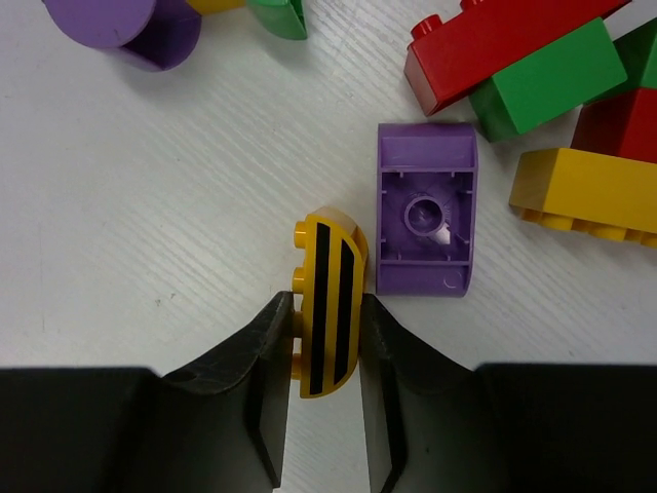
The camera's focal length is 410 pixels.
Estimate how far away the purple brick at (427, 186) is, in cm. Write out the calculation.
Physical span ≈ 5.9 cm
Opposite edges: (424, 294), (429, 124)
Apparent span = √((429 − 424)² + (294 − 124)²) = 170 px
Depth = focal length × physical span / apparent span = 410 × 5.9 / 170 = 14.2 cm
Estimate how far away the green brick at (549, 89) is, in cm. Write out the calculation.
Physical span ≈ 1.8 cm
Opposite edges: (531, 55), (562, 113)
Apparent span = √((562 − 531)² + (113 − 55)²) = 66 px
Depth = focal length × physical span / apparent span = 410 × 1.8 / 66 = 11.2 cm
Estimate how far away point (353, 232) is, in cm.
13.2
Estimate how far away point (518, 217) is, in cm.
14.8
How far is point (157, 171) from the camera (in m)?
0.161
